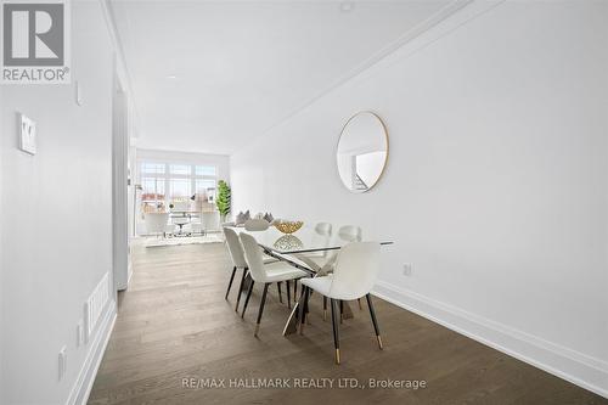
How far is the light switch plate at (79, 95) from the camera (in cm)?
160.2
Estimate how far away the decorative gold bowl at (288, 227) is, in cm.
305.5
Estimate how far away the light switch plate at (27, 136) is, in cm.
99.1
